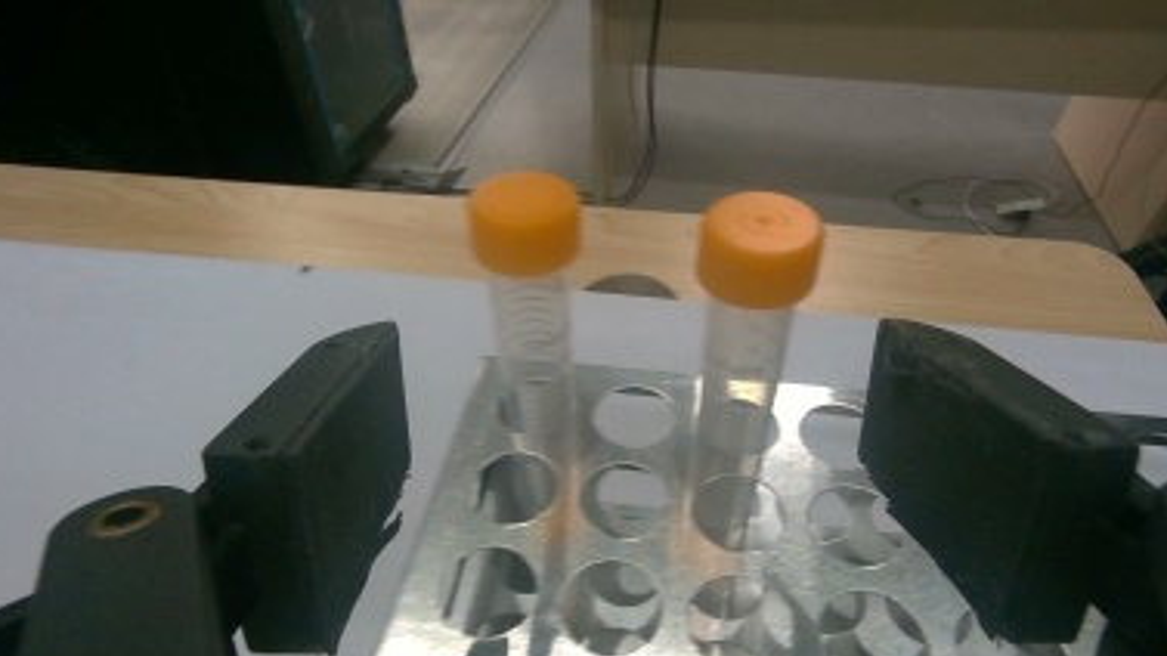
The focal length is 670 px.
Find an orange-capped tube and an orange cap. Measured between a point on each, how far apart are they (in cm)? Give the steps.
Orange-capped tube: at (763, 230), depth ≈ 11.3 cm
Orange cap: at (521, 202), depth ≈ 12.2 cm
Offset across the image ≈ 4.2 cm
Depth offset = 12.2 − 11.3 = 0.9 cm
Distance = √(offset across the image² + depth offset²) = √(4.2² + 0.9²) = 4.3 cm
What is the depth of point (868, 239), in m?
0.36
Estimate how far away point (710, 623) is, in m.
0.12
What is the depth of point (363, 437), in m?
0.09
